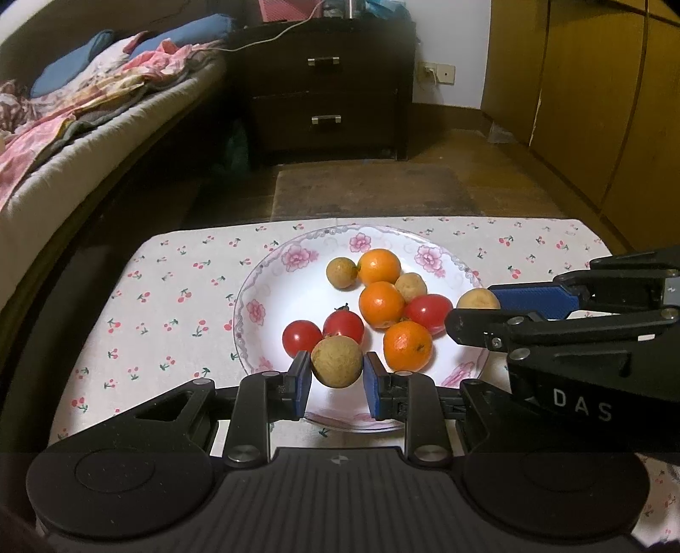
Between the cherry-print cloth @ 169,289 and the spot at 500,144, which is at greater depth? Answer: the spot at 500,144
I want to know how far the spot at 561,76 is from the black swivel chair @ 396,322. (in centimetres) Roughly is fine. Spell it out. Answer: can't see any black swivel chair
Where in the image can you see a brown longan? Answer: 337,361
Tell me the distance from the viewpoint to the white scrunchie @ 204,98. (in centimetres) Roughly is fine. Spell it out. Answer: white scrunchie not found
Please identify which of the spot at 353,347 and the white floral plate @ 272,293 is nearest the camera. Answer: the spot at 353,347
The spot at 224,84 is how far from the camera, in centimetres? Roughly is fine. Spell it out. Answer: seventy centimetres
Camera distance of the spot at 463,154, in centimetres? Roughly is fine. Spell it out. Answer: one hundred seven centimetres
